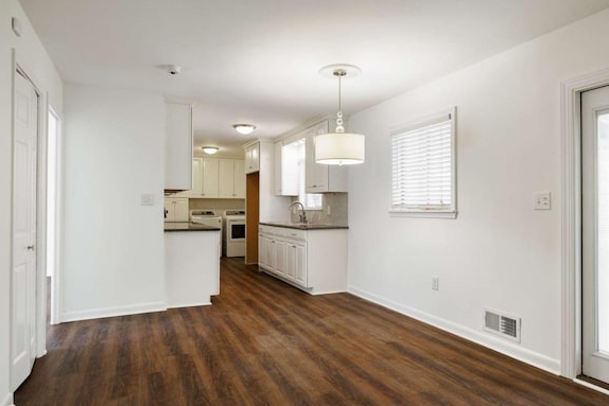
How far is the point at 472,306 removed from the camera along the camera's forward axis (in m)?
3.54

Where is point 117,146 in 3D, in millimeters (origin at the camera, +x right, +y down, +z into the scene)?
(-1977, -594, 4385)

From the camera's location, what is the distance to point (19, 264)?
2683mm

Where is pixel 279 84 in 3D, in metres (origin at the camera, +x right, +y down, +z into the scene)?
(-0.25, -1.20, 4.17)

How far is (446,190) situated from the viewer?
3.87m

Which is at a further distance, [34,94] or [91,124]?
[91,124]

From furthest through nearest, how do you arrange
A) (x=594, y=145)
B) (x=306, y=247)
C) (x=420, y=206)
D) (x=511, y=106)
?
(x=306, y=247) → (x=420, y=206) → (x=511, y=106) → (x=594, y=145)

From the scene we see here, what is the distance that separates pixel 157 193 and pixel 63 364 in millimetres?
1990

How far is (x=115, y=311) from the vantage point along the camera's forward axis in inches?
172

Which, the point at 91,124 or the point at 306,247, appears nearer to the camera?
the point at 91,124

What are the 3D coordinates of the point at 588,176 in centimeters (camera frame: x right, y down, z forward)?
(189, -18, 270)

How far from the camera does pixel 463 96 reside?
3670 mm

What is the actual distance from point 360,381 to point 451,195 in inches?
75.2

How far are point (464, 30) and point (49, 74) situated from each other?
3300mm

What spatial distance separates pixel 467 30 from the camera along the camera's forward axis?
286 centimetres

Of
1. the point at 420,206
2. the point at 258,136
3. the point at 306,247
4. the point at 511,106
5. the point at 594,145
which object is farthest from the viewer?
the point at 258,136

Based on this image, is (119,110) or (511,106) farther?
(119,110)

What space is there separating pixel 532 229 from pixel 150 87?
382 centimetres

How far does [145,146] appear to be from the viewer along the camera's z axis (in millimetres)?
4513

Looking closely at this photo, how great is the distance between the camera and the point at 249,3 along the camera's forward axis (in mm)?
2534

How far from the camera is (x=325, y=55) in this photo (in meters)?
3.38

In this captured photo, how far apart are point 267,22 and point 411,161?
2236mm

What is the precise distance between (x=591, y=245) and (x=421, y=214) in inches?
64.4
